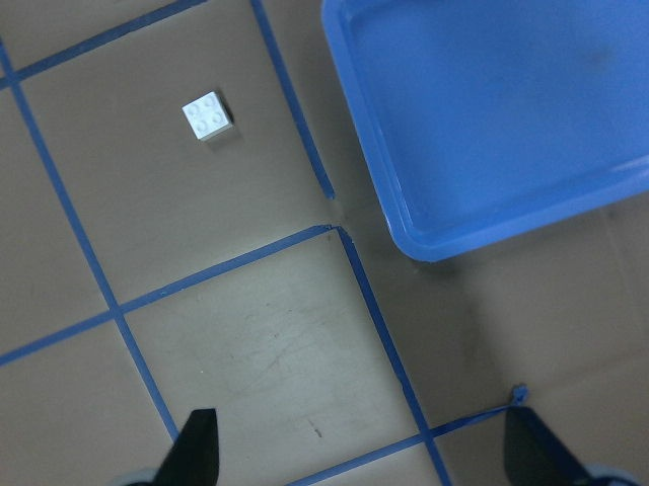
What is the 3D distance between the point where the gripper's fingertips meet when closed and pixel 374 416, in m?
0.338

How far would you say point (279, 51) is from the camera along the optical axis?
425mm

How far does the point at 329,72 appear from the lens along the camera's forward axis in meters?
0.427

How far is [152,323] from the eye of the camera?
0.464 m

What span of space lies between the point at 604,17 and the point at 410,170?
0.717ft

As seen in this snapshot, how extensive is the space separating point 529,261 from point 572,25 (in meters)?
0.217

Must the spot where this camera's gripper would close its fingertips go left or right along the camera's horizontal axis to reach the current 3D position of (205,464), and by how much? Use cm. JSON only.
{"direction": "left", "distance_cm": 4.6}

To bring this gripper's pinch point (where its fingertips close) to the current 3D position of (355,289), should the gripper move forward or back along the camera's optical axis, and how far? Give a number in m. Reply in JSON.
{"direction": "forward", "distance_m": 0.296}

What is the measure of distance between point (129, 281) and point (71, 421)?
16.2cm

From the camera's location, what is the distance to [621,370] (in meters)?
0.466

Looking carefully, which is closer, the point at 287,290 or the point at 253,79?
the point at 253,79

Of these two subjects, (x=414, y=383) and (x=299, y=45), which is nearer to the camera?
(x=299, y=45)

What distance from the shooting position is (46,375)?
0.472 metres

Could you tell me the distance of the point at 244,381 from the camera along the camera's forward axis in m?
0.471

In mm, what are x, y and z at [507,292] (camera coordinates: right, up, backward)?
(174, -48, -456)

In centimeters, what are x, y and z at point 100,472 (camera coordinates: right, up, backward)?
(-23.7, -24.0, -48.7)

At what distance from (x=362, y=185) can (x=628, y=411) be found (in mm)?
354

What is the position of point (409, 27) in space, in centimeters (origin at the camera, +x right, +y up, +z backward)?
(7.2, 19.3, -42.0)

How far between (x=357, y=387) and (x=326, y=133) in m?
0.252

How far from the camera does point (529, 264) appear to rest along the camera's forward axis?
1.482 ft

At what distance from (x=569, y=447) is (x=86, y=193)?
0.542 m

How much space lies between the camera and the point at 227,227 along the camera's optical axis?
1.476 ft

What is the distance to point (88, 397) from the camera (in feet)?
1.559

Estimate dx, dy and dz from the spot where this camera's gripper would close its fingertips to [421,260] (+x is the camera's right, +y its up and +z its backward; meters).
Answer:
(0.069, 0.042, -0.250)
